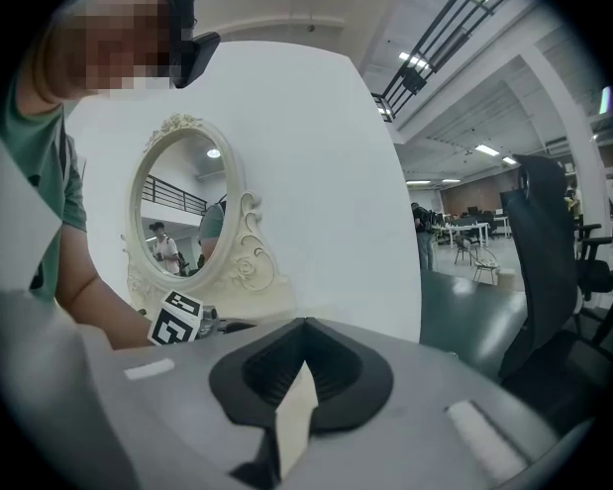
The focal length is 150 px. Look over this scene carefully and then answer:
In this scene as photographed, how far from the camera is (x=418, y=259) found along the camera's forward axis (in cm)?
56.3

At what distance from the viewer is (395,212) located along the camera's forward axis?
538mm

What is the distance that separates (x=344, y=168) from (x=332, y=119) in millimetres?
230

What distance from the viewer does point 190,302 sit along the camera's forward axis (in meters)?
0.195

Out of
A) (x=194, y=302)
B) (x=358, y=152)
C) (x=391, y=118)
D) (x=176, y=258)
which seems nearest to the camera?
(x=194, y=302)

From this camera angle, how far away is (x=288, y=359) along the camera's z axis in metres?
0.087

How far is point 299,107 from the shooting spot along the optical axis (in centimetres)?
46.8

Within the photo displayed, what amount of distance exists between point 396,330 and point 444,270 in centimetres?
357.8

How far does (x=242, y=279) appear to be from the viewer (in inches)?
17.46

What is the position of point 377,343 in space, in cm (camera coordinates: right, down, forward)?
(3.9, 5.4, 7.0)

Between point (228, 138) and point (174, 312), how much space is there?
21.80 inches

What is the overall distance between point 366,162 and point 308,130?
0.254m

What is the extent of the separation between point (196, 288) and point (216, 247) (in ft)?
0.527

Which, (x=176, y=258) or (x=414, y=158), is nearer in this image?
(x=176, y=258)

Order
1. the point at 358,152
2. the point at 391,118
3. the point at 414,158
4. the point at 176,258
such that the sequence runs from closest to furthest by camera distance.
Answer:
the point at 176,258 < the point at 358,152 < the point at 391,118 < the point at 414,158

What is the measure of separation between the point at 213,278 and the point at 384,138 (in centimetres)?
87.0

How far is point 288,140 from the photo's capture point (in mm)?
464

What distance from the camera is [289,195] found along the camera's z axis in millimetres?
468

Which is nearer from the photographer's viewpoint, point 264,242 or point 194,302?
point 194,302

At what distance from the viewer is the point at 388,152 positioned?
21.03 inches

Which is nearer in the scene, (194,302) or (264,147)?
(194,302)

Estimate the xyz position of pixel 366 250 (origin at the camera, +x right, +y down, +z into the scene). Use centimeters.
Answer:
(21.7, 2.2, 51.7)

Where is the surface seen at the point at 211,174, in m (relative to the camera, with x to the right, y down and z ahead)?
(-0.328, -0.243, 0.437)
